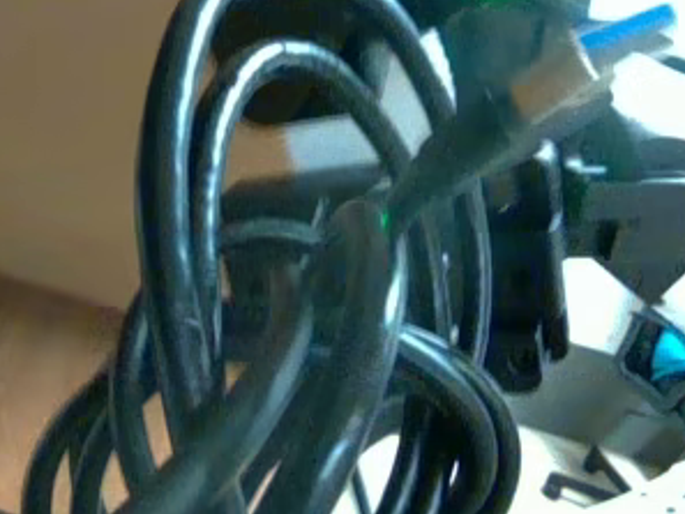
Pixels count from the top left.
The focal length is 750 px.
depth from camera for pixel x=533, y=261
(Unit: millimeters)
221mm

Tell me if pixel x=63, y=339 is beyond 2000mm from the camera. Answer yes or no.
no

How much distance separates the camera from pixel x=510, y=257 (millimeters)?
222mm

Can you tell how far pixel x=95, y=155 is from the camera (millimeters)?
858mm

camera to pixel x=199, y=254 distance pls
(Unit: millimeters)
94mm

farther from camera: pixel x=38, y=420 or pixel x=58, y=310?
pixel x=58, y=310

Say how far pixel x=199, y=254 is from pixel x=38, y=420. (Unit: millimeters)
679mm

